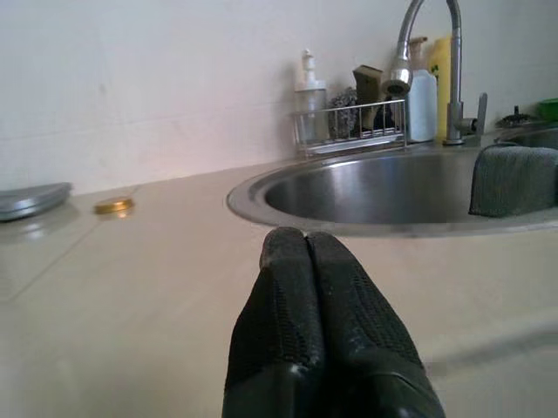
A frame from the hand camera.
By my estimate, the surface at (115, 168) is 63.4cm from the camera.
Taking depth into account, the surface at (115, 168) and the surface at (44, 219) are 17.8cm apart.
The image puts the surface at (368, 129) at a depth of 65.5cm.
